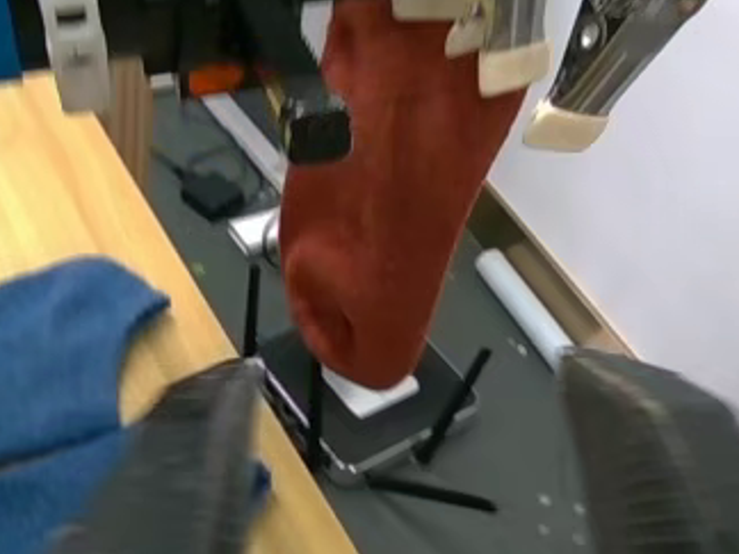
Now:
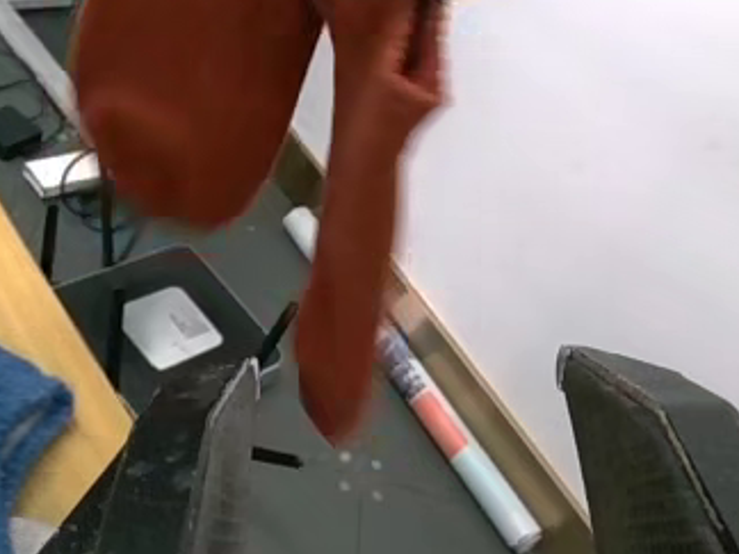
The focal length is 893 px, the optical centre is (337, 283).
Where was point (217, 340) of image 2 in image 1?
[415, 388]
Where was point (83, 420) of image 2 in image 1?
[281, 497]
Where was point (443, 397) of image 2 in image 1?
hidden
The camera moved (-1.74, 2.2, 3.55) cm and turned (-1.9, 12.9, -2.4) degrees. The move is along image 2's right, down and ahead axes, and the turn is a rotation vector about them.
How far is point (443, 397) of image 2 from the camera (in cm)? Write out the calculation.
Same point in image 1: hidden, so can't triangulate
Depth ~ 120.5 cm
